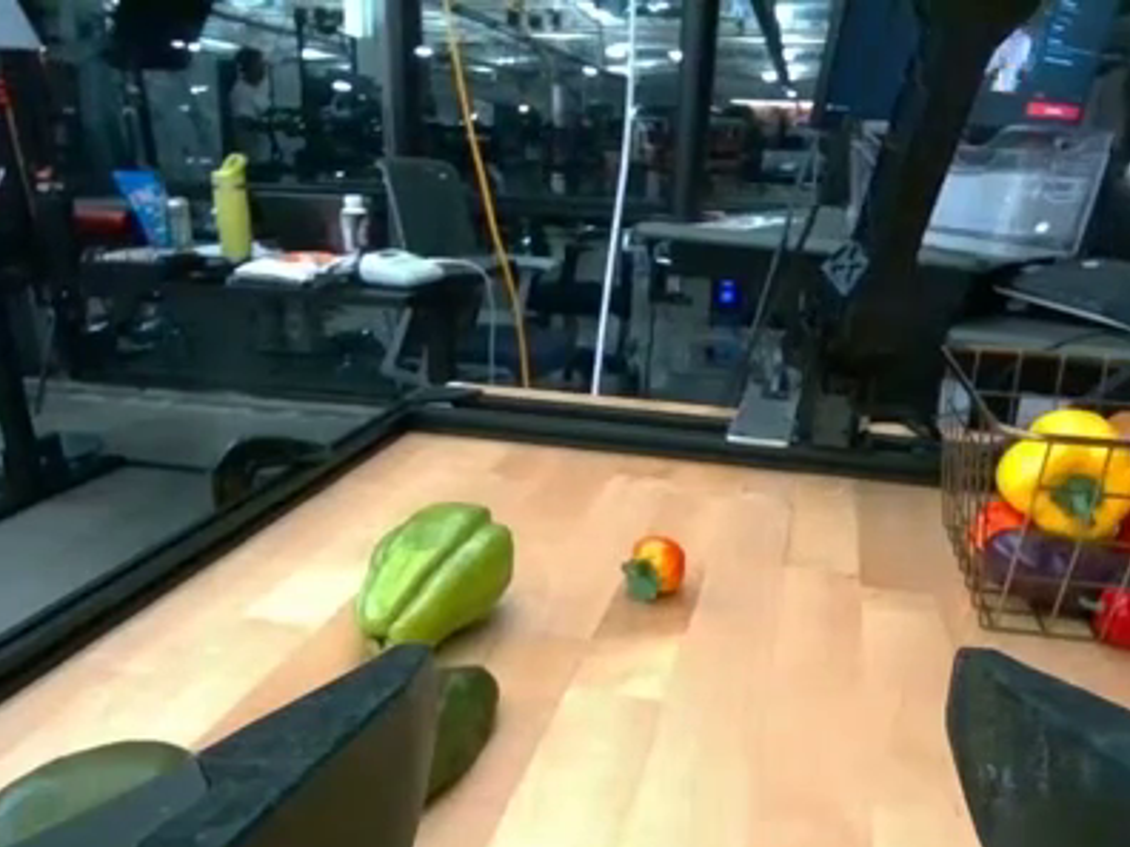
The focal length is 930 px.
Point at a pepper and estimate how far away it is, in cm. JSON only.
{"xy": [1071, 474], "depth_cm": 51.2}
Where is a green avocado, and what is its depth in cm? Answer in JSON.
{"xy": [92, 774], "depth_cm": 30.6}
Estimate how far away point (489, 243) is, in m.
3.321
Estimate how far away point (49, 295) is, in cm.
226.8
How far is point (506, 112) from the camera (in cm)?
338.2
